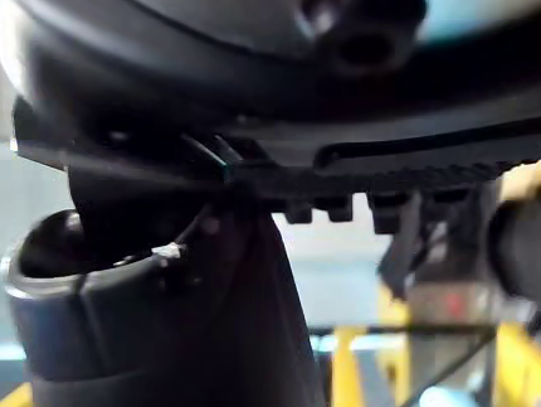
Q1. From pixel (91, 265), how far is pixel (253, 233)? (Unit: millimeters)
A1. ~30mm

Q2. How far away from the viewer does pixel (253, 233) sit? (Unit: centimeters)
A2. ~7.2cm

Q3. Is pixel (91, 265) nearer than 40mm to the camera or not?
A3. no

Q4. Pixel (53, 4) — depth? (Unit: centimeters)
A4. ~5.8cm

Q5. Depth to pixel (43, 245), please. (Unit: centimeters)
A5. ~7.4cm

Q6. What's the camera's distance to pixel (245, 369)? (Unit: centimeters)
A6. ~6.6cm

